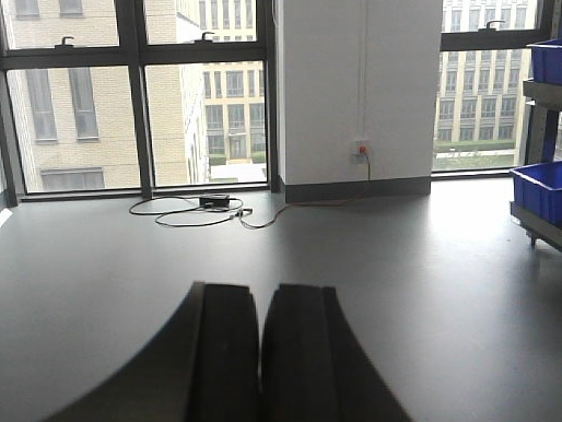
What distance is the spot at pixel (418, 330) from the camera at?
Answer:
The camera is 5.9 ft from the spot at pixel (418, 330).
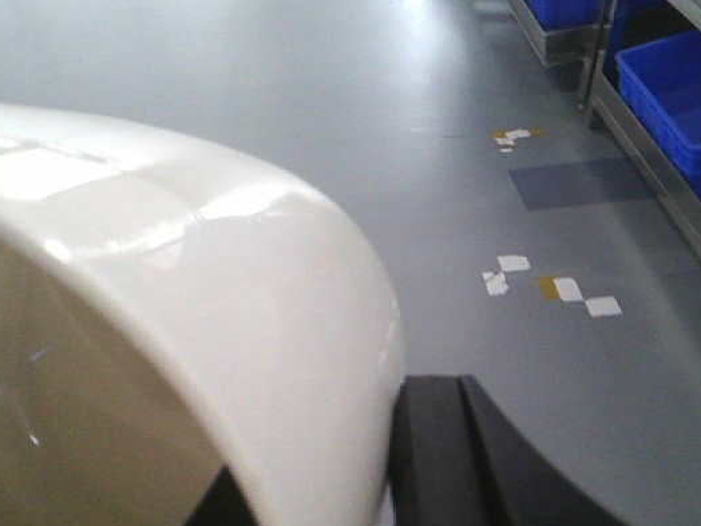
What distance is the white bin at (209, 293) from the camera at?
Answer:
The camera is 0.3 ft from the white bin at (209, 293).
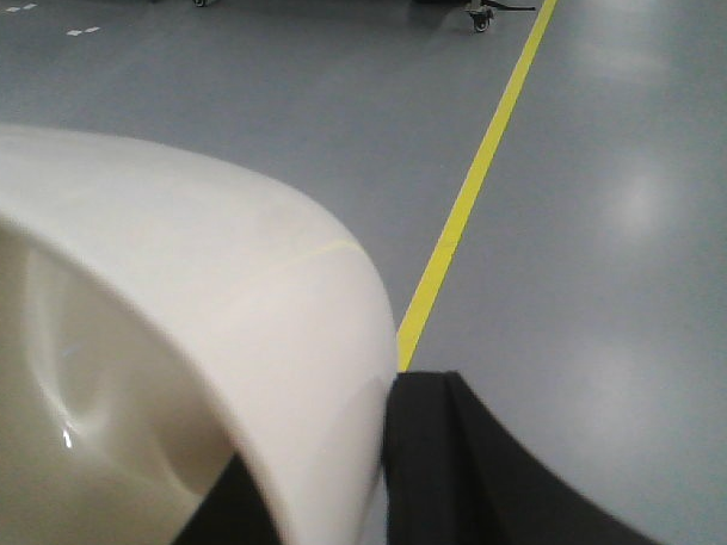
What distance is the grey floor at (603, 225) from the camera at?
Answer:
The camera is 5.4 ft from the grey floor at (603, 225).
